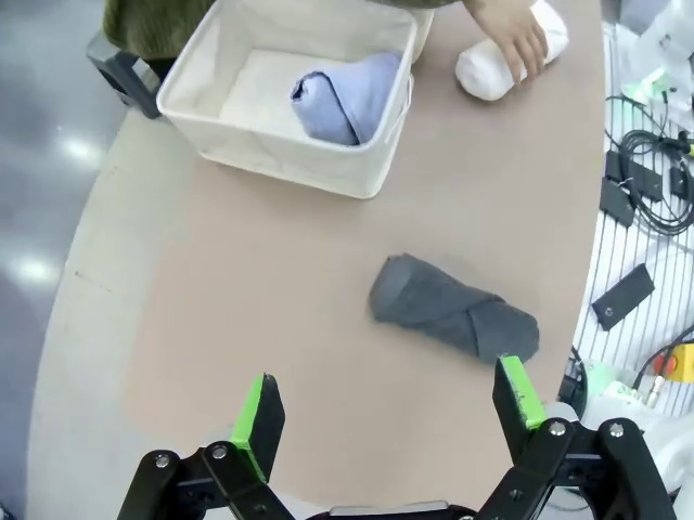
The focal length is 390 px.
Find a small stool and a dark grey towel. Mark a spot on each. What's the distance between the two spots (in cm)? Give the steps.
Small stool: at (112, 62), depth ≈ 119.8 cm
Dark grey towel: at (413, 295), depth ≈ 42.5 cm
Gap in the image plane ≈ 127.4 cm
Depth gap = 119.8 − 42.5 = 77.3 cm
Total distance = √(gap in the image plane² + depth gap²) = √(127.4² + 77.3²) = 149.0 cm
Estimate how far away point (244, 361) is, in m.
0.500
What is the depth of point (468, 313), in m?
0.415
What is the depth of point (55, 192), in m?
1.574
